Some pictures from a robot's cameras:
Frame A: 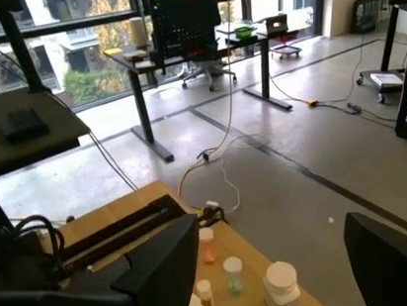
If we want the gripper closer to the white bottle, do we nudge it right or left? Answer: right
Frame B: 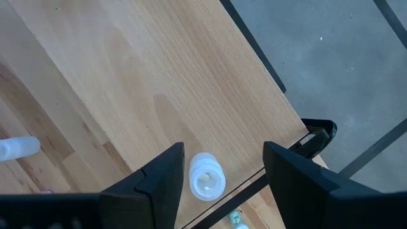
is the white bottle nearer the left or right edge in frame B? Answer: left
